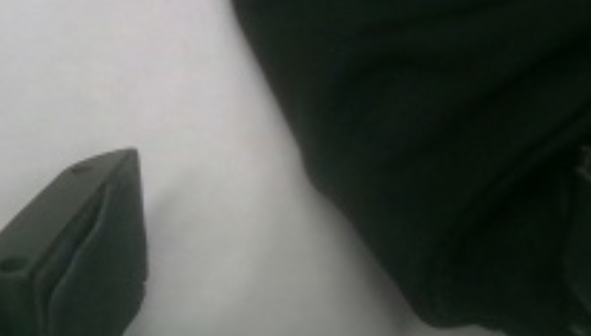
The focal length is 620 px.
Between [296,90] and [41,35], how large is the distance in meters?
0.055

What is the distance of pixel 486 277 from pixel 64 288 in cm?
7.0

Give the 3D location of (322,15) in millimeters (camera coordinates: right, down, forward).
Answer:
(6, -33, 134)

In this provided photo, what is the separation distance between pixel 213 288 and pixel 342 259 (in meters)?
0.025

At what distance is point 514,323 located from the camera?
0.105m

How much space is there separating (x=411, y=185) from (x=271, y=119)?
1.28 inches

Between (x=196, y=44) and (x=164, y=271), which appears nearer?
(x=164, y=271)

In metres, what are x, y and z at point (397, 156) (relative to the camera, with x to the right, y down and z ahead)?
(0.019, -0.002, 0.114)

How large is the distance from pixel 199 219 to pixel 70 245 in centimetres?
5.0

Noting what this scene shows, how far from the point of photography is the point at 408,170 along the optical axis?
0.371ft

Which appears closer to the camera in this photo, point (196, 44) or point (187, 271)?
point (187, 271)

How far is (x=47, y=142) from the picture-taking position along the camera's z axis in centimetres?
11.9

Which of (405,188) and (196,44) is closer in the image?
(405,188)

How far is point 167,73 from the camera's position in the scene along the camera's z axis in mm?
132

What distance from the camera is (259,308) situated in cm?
11.6

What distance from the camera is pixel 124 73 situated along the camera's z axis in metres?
0.129

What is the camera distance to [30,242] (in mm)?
68

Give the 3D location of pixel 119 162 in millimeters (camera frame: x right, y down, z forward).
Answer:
(-25, -1, 87)

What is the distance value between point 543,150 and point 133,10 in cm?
9.0

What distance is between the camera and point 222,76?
5.33 inches

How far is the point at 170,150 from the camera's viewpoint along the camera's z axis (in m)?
0.125
